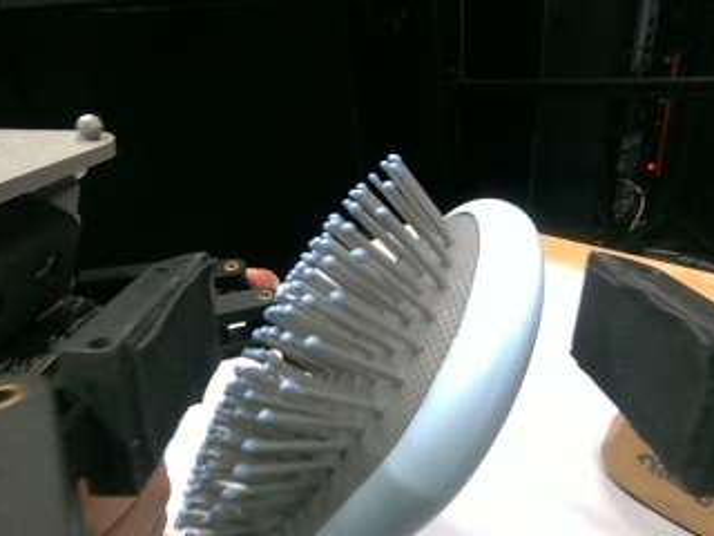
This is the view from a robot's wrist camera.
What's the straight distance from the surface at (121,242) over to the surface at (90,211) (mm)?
94 mm
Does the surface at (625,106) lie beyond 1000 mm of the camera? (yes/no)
yes
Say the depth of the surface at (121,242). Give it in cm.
109.2 cm
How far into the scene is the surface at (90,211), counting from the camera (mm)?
1037 mm
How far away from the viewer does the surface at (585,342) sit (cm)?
9.8 cm
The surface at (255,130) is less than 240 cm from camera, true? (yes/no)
yes
